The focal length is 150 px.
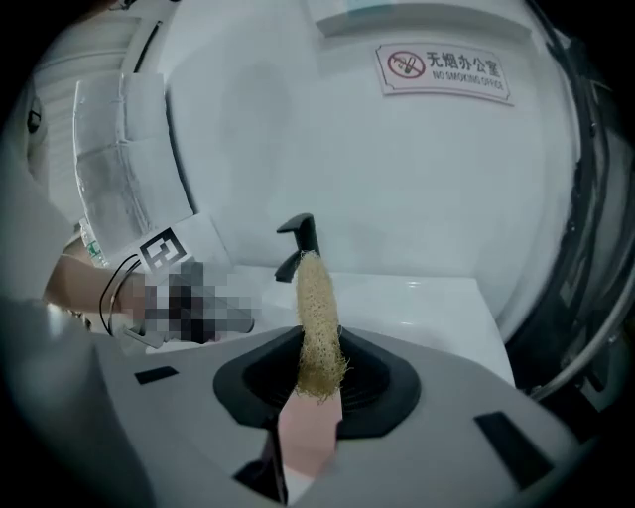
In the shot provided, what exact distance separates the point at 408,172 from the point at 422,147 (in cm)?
4.9

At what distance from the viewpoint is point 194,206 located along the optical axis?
466 mm

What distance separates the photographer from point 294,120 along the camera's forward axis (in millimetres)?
241

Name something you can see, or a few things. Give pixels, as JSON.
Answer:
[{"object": "plate", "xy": [308, 432]}, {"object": "sponge", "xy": [318, 317]}]

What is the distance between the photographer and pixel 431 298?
0.23 metres

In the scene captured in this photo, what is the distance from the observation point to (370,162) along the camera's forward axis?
236 mm

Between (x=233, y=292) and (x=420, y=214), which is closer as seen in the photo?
(x=420, y=214)

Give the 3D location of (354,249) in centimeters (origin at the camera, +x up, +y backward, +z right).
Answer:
(1.0, -32.9, 8.0)

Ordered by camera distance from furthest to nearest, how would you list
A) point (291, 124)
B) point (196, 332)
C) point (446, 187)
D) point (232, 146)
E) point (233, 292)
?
point (233, 292) > point (232, 146) > point (291, 124) > point (446, 187) > point (196, 332)

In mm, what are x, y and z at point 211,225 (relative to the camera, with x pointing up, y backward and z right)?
(102, -468, -385)

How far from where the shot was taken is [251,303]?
350 millimetres

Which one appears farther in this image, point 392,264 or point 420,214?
point 392,264

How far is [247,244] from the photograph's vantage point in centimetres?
45.3

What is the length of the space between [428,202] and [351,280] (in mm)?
218

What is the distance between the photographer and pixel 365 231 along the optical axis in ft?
0.99

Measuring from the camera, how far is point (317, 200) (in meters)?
0.31

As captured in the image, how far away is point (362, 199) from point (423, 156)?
13.4 cm

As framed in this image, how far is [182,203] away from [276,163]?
1.411ft
